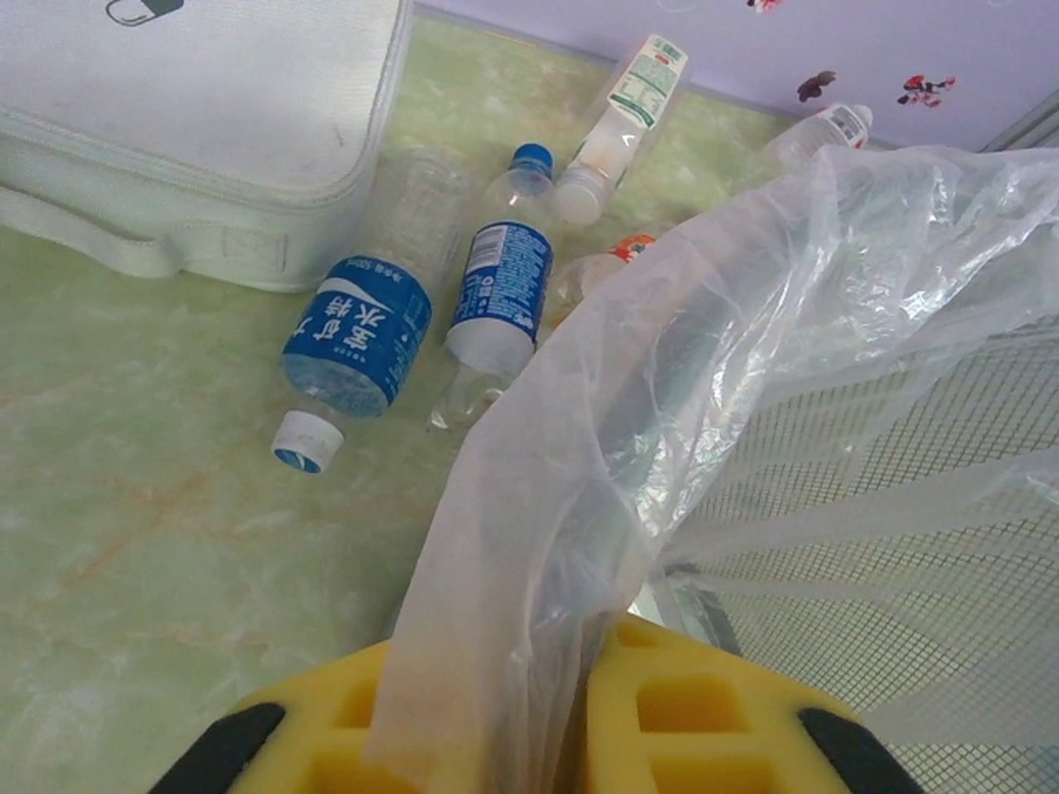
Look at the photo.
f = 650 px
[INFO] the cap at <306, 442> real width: 3.0 cm
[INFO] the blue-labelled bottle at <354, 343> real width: 6.1 cm
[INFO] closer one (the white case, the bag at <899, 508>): The bag
